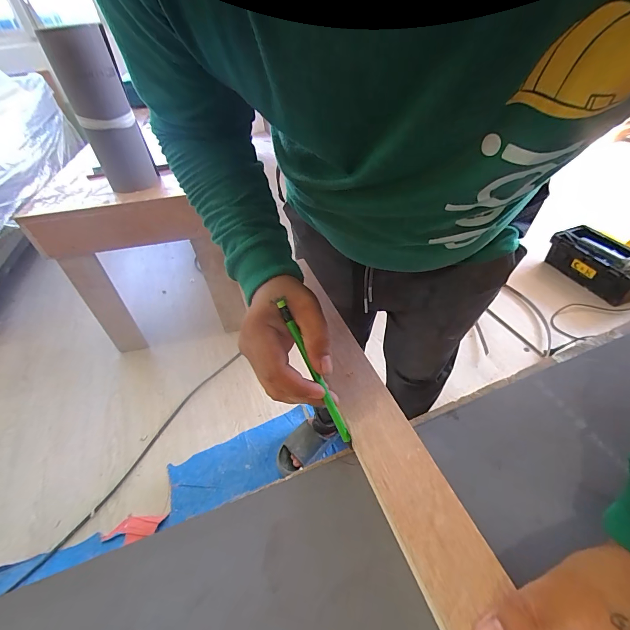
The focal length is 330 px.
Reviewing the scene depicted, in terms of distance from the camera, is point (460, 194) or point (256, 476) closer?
point (460, 194)

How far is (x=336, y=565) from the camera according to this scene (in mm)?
235

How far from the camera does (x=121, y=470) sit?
3.530ft

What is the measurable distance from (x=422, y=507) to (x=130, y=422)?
4.135 feet

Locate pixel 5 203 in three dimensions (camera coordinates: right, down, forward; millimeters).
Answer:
(-1781, -643, 1911)

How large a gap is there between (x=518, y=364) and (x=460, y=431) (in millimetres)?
1166

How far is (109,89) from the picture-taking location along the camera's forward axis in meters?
0.948

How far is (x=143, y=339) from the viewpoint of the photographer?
1.534 m

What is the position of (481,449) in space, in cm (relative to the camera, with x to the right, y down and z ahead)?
(14.5, 11.7, 28.8)

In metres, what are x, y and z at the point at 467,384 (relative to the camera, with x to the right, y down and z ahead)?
(0.561, 0.254, 1.221)

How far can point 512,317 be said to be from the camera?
55.42 inches

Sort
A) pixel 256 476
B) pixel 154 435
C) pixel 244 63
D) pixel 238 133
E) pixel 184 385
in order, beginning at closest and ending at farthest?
1. pixel 244 63
2. pixel 238 133
3. pixel 256 476
4. pixel 154 435
5. pixel 184 385

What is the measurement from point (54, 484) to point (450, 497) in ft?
4.332

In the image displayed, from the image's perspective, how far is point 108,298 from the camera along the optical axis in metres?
1.273

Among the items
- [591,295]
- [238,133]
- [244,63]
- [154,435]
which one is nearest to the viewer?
[244,63]

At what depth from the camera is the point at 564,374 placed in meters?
0.335

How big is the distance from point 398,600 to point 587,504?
0.159 m

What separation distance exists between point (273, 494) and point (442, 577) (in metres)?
0.131

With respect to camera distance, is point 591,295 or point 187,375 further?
point 591,295

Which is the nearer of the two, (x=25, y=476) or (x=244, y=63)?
(x=244, y=63)

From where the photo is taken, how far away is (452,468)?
0.280 m

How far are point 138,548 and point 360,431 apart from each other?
189 millimetres

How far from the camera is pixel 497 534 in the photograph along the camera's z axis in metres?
0.244
